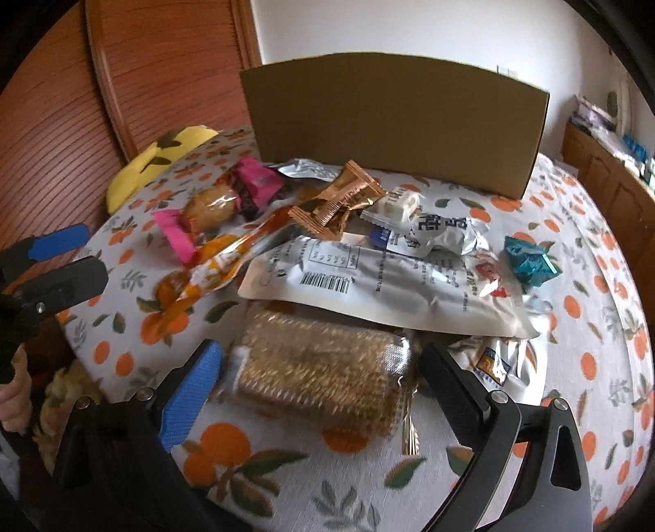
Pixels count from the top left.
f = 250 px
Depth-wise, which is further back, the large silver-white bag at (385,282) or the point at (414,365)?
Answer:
the large silver-white bag at (385,282)
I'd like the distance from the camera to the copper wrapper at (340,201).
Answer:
15.6cm
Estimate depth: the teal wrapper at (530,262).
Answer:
12.3cm
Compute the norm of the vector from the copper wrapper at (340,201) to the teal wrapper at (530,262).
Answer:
13.5cm
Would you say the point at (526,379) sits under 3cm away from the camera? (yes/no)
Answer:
no
